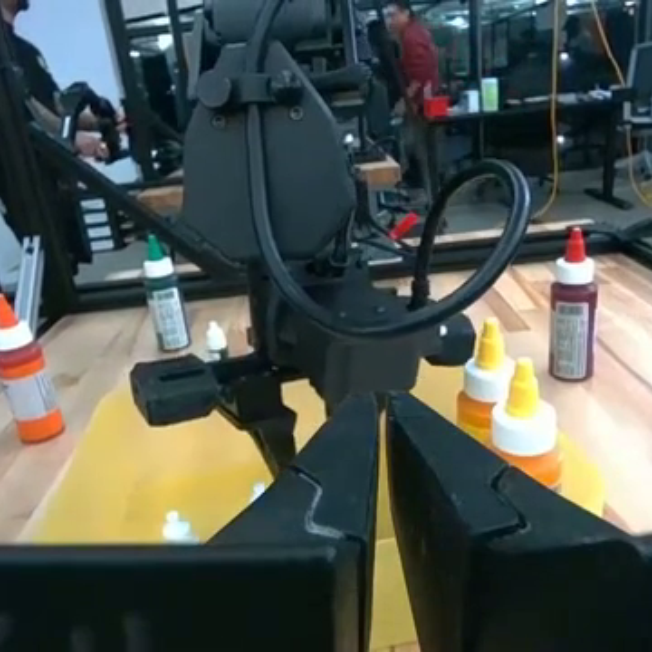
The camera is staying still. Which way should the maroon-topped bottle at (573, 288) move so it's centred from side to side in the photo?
Left.
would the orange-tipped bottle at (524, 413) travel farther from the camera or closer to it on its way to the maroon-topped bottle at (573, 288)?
Farther.
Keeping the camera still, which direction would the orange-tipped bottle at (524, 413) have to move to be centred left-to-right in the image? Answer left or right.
Left.
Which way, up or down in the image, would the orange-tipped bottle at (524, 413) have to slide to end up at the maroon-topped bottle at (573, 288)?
Up.
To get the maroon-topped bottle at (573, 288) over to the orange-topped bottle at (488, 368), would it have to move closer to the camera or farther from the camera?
Closer.
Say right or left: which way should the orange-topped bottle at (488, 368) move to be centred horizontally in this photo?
Left.
